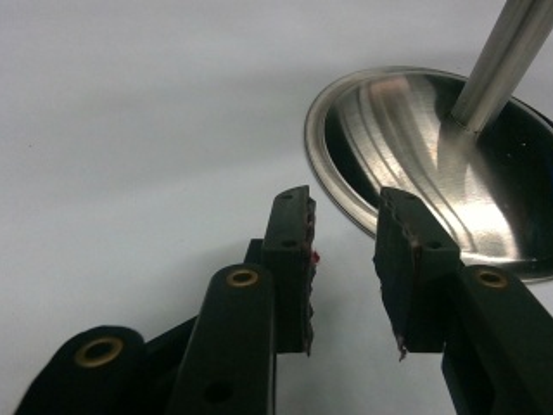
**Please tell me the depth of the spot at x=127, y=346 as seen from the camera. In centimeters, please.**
6.1 cm

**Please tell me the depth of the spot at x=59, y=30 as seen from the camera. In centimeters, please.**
22.3 cm

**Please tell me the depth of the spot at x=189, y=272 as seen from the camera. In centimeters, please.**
12.9 cm

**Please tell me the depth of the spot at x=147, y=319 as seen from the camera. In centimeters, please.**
11.8 cm

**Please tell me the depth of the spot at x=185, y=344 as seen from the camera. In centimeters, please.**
7.0 cm

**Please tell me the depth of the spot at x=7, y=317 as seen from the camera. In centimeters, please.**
11.7 cm

